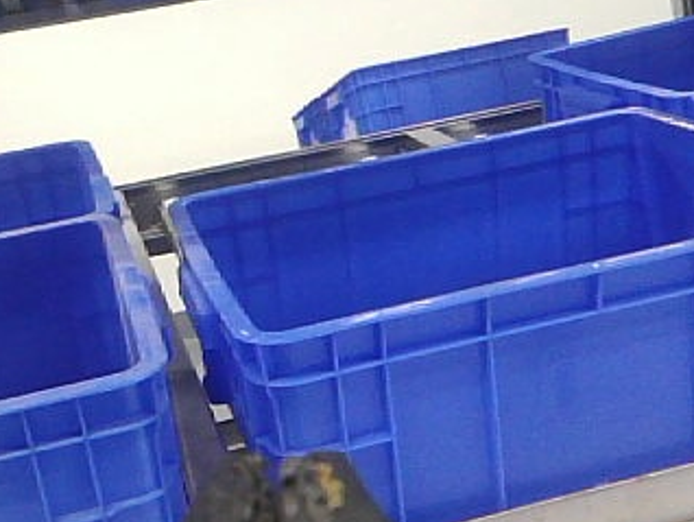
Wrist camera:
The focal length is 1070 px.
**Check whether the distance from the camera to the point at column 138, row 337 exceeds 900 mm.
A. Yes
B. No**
B

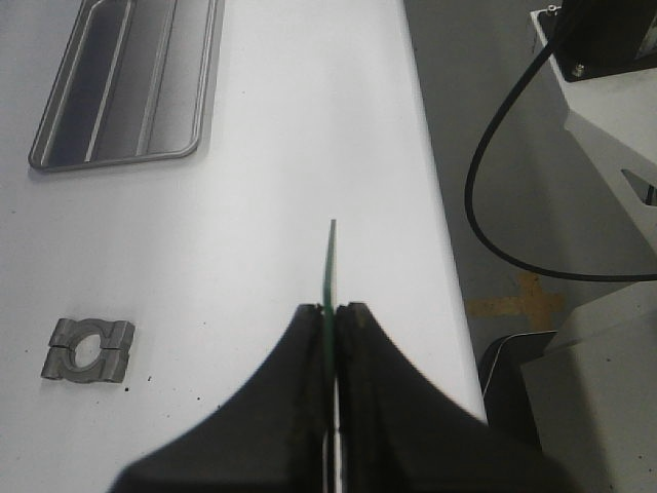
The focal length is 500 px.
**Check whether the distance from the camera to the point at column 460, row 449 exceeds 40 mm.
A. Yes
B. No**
A

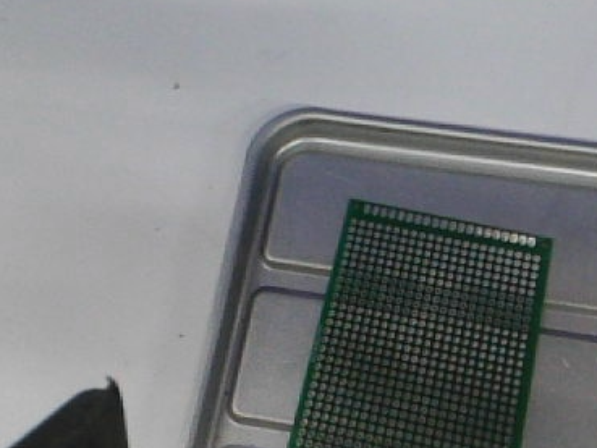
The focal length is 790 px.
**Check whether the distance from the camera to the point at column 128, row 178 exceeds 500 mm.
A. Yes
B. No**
B

